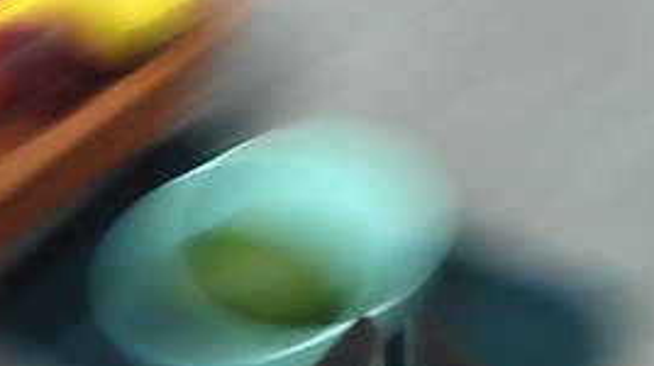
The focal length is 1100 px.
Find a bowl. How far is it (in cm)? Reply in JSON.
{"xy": [345, 193], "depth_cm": 50.0}
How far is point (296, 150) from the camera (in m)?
0.505
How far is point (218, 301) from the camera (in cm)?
45.5
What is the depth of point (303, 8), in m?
0.695
